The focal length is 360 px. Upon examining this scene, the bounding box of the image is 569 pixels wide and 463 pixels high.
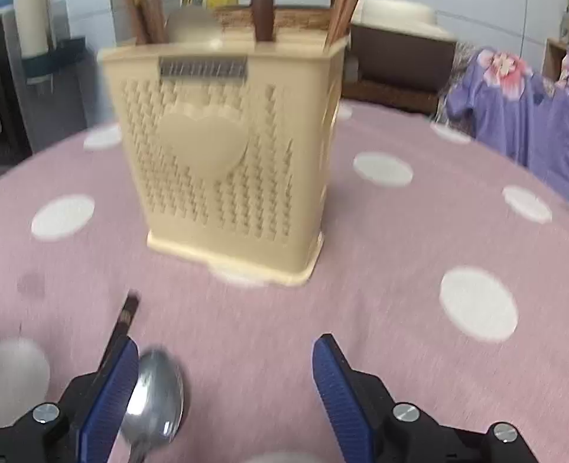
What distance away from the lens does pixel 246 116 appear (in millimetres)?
185

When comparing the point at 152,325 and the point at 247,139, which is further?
the point at 152,325

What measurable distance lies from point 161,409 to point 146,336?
0.204 feet

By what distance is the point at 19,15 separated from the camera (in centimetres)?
55.8

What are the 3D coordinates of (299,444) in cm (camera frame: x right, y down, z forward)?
(1.1, 10.7, 16.2)

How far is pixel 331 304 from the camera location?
0.786 ft

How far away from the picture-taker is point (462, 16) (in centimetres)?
92.9

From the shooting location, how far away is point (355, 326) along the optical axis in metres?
0.225

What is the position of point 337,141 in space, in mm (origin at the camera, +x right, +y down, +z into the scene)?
(69, -114, 450)

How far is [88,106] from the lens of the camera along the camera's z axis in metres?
0.940

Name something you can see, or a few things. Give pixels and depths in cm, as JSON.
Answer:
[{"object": "brown wooden handle", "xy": [262, 5], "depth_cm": 19.8}, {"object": "loose metal spoon", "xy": [155, 402], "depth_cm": 15.9}, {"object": "dark chopstick", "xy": [124, 322], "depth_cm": 21.4}, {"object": "pink dotted table", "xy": [403, 245], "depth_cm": 29.2}, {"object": "cream plastic utensil holder", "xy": [226, 144], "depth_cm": 19.9}]

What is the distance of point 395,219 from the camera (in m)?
0.322

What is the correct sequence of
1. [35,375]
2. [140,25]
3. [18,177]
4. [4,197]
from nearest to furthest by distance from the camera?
[35,375] → [140,25] → [4,197] → [18,177]

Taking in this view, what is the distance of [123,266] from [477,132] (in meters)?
0.722

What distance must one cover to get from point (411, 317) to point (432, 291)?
0.033 m

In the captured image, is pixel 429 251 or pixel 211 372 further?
pixel 429 251

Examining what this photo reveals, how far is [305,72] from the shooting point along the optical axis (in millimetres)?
161

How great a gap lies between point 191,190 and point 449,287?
201 millimetres
